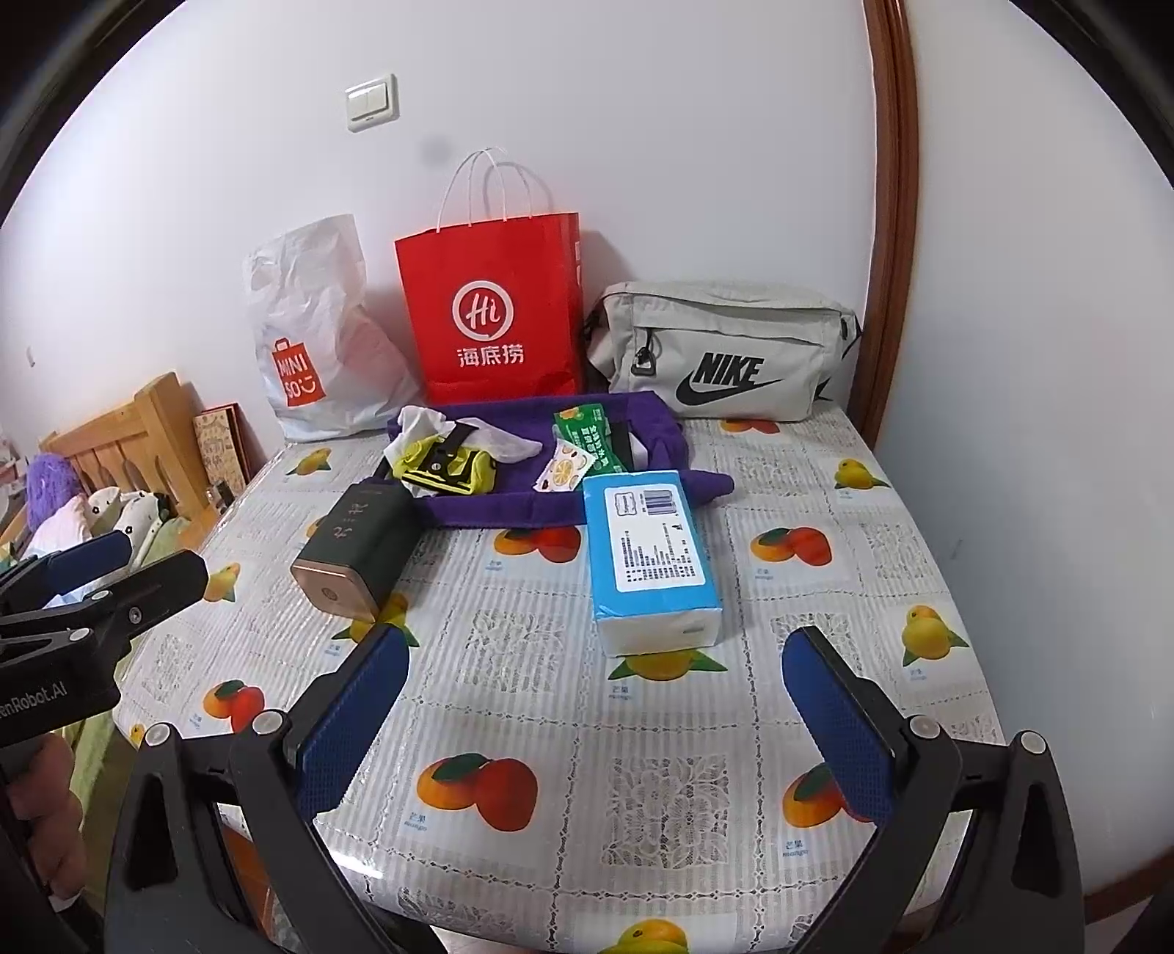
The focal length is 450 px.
To land on the green printed plastic packet seen at (580, 425), should the light blue cardboard box seen at (654, 594) move up or down on screen?
=> up
Assess: is the light blue cardboard box seen at (654, 594) too wide for a finger spread of 20 centimeters? Return a boolean.
=> false
Judging by depth from the camera, is the light blue cardboard box seen at (654, 594) farther or closer than the green printed plastic packet seen at (580, 425)?
=> closer
